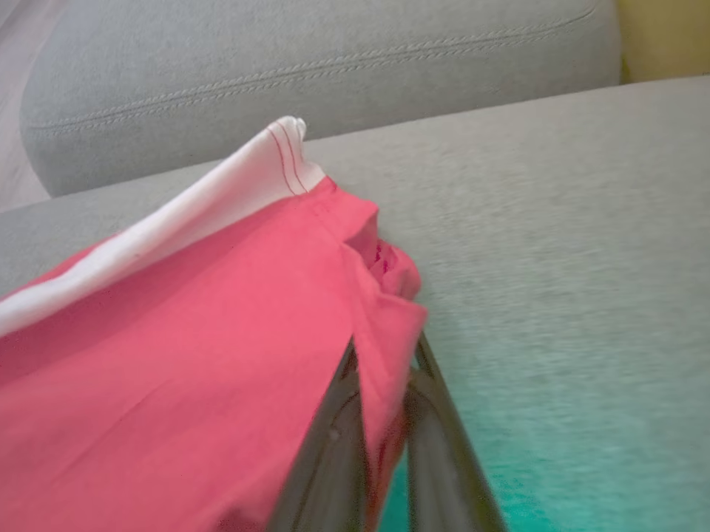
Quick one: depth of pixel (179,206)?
Around 16.3 cm.
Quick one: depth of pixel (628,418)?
Around 9.4 cm.
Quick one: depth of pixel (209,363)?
Around 13.0 cm.
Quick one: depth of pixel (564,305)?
Around 11.6 cm.
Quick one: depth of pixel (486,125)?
Around 17.9 cm.
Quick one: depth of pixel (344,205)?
Around 16.0 cm.
